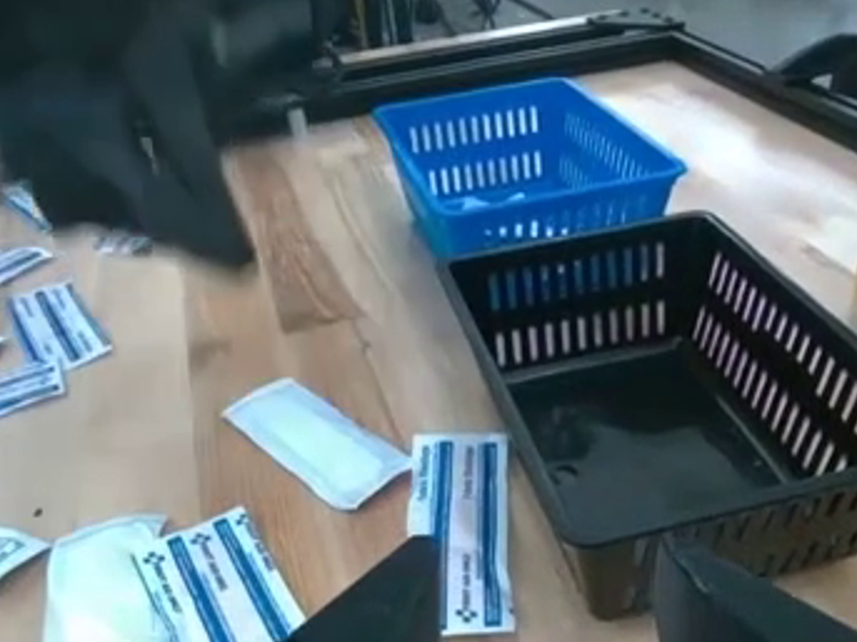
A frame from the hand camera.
The position of the blue-striped packet @ <458, 460>, relative to the blue-striped strip @ <203, 598> in the camera's left/right, up/down and forward/back directions, is 8 cm to the right, 4 cm up and 4 cm forward.
The way the blue-striped strip must go, vertically in the frame, to land at the white pouch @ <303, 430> is up.
In image coordinates, the white pouch lies on the following side of the gripper: left.
